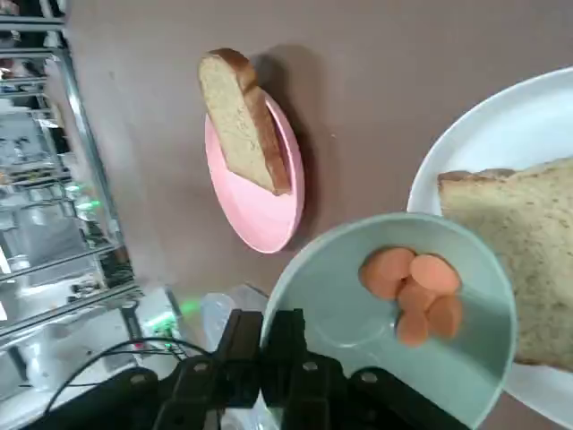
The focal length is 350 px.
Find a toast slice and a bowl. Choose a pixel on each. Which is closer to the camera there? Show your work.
Toast slice: pixel (239, 116), depth ≈ 33.4 cm
Bowl: pixel (460, 372), depth ≈ 16.0 cm
Depths: 16.0 < 33.4
Closer to the camera: bowl
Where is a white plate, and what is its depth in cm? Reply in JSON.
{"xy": [520, 129], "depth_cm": 17.7}
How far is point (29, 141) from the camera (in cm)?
407.5
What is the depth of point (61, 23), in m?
1.438
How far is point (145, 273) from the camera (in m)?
1.462
